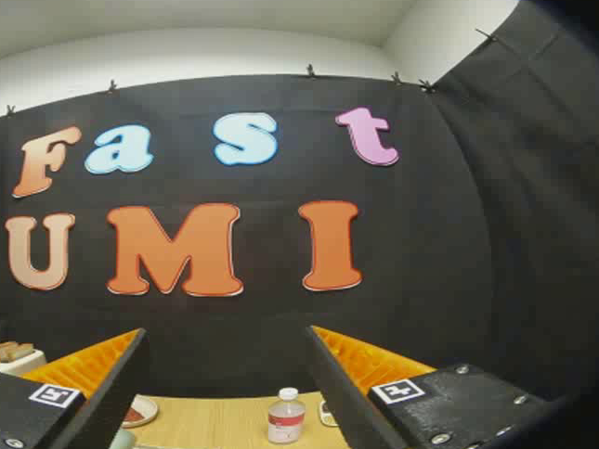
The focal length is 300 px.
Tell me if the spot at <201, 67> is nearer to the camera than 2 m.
yes
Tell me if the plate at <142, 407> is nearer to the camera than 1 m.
yes
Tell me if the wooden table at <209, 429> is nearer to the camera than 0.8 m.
yes
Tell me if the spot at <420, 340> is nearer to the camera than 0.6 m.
no
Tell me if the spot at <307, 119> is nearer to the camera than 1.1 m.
yes
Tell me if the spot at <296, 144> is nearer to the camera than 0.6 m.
no
